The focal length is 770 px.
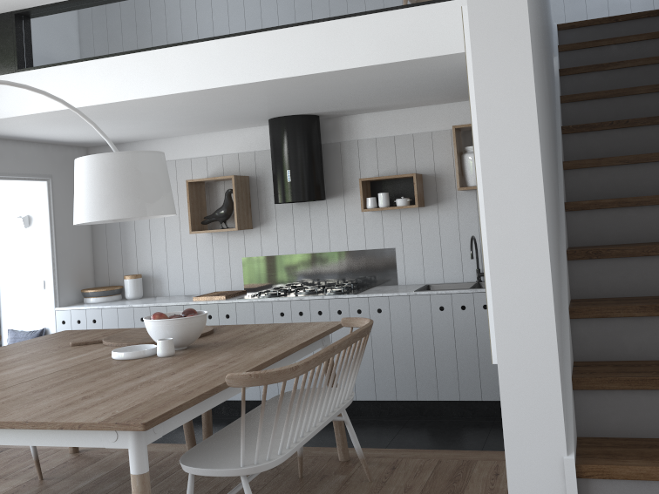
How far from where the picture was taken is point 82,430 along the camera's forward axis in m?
2.57

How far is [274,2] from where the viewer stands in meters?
4.44

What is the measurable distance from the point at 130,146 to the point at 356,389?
3021 millimetres

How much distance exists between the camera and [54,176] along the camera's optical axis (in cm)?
661

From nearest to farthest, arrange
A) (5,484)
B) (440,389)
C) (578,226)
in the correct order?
(578,226) → (5,484) → (440,389)

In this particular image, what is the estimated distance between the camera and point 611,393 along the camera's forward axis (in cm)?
250

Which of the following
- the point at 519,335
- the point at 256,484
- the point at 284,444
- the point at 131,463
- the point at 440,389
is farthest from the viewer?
the point at 440,389

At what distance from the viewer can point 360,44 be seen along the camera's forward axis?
4.20 m

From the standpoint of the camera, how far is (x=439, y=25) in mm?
4059

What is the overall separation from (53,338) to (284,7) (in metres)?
2.37

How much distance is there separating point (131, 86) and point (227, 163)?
6.43 ft

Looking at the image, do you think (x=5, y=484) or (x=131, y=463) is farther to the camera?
(x=5, y=484)

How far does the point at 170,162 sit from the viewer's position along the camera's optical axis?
678cm

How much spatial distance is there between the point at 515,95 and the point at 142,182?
1.72 meters

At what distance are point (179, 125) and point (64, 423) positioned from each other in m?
3.84

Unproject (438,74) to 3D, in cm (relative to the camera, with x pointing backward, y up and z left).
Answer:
(-465, 105, -66)

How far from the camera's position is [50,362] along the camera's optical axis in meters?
3.72

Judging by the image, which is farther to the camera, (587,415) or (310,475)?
(310,475)

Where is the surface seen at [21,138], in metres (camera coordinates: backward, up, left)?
(-6.10, 0.86, 2.47)

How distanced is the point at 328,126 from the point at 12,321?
3.20 meters

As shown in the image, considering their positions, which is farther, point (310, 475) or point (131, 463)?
point (310, 475)

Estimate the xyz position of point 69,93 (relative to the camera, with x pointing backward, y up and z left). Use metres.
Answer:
(-4.83, 0.98, 1.66)

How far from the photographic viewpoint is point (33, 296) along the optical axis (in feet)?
21.8
